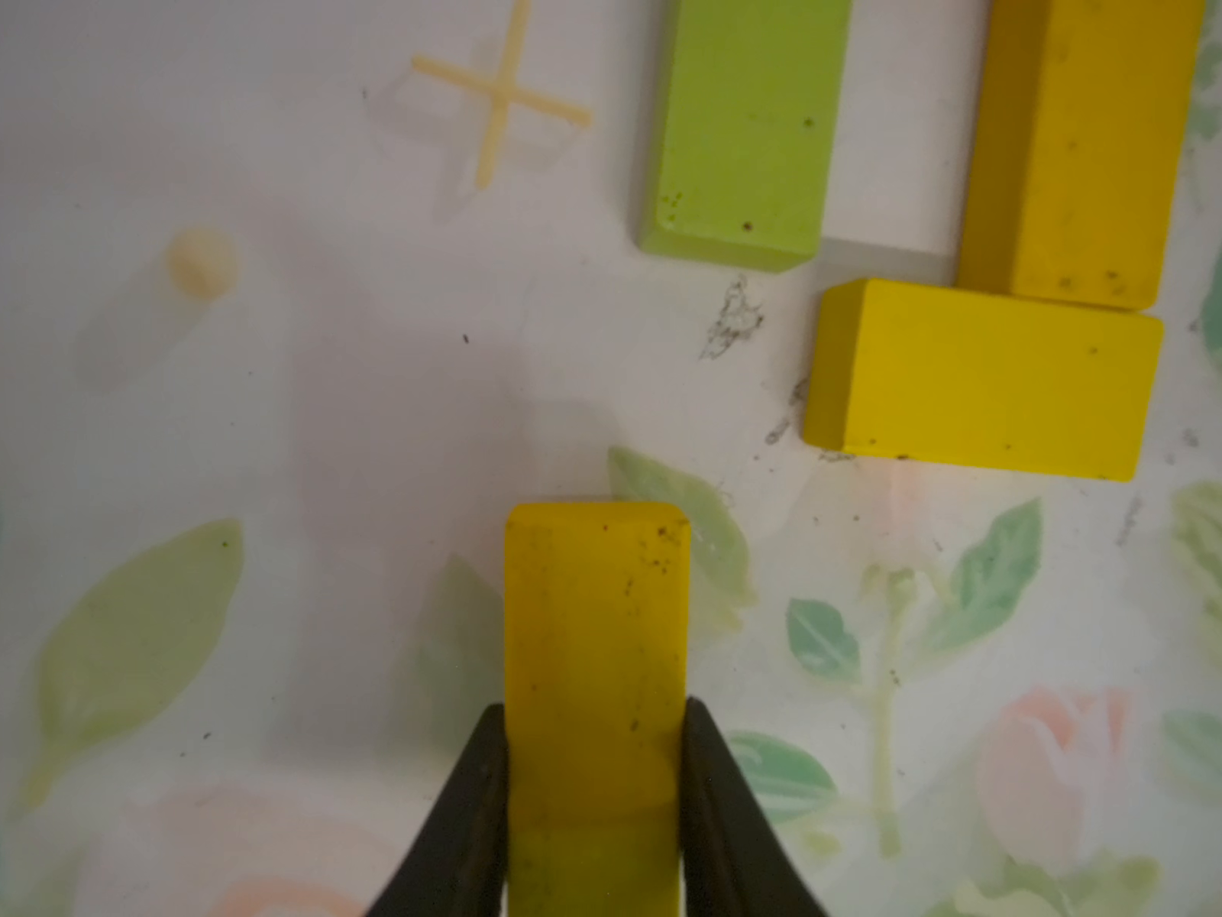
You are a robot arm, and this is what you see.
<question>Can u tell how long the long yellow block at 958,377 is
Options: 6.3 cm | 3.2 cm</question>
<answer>6.3 cm</answer>
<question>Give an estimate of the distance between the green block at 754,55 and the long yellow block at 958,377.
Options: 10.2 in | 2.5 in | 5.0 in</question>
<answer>2.5 in</answer>
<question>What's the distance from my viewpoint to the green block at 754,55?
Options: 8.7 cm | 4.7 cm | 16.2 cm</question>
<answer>8.7 cm</answer>
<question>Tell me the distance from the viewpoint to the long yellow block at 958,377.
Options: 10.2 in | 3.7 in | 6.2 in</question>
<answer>3.7 in</answer>
